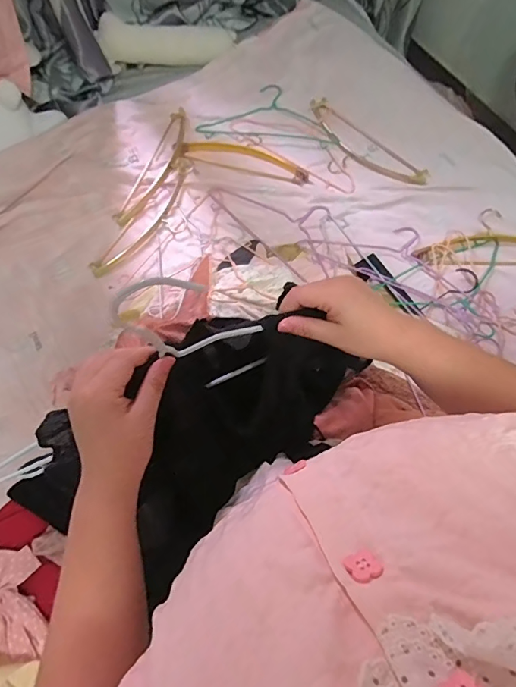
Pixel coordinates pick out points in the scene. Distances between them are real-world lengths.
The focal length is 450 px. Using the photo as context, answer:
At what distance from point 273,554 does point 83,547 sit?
160mm

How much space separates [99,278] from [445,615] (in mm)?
995

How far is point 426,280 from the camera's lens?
0.99m

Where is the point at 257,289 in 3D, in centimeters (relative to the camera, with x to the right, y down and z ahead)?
(-0.1, -10.8, 88.5)

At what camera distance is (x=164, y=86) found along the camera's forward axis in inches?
49.14

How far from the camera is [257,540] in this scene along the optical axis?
0.773ft

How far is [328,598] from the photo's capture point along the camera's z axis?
20.0cm

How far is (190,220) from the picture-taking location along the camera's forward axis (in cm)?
107.5

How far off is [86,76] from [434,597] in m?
1.37

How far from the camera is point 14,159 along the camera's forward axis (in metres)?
1.11

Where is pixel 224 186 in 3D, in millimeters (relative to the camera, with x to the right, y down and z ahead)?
(-82, -389, 1104)

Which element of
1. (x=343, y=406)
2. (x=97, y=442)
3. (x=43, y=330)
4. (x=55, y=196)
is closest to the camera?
(x=97, y=442)

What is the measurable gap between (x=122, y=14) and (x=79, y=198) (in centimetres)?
54.0

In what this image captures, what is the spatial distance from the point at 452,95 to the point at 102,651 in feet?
6.22

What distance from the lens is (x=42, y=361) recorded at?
95.8 cm

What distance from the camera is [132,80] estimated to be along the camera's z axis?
1230 millimetres

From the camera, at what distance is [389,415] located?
0.81 meters

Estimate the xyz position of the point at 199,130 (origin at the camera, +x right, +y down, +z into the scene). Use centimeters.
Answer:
(-15.2, -55.9, 116.5)

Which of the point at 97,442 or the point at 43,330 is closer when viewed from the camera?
the point at 97,442

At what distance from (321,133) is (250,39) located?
0.38m

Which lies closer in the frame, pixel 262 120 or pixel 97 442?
pixel 97 442

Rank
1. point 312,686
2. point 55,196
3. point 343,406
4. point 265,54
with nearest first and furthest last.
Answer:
point 312,686 → point 343,406 → point 55,196 → point 265,54

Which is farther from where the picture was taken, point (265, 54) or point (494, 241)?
point (265, 54)
